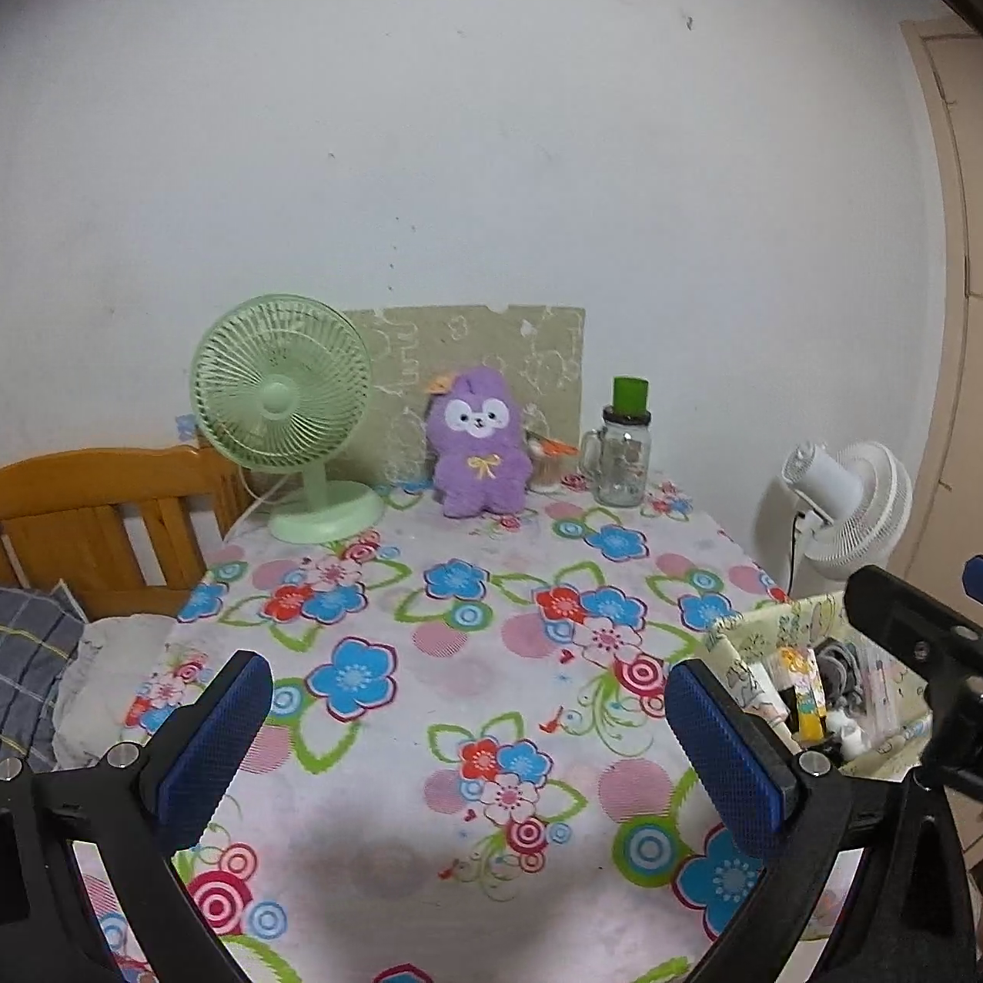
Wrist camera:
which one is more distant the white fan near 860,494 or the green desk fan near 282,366 The white fan
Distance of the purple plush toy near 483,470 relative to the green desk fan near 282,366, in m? Approx. 0.302 metres
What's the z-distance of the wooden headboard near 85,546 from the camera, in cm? Approx. 72.8 centimetres
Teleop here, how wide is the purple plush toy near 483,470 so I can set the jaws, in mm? Approx. 128 millimetres
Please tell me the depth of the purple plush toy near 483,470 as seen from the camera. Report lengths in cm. Approx. 64.4 centimetres
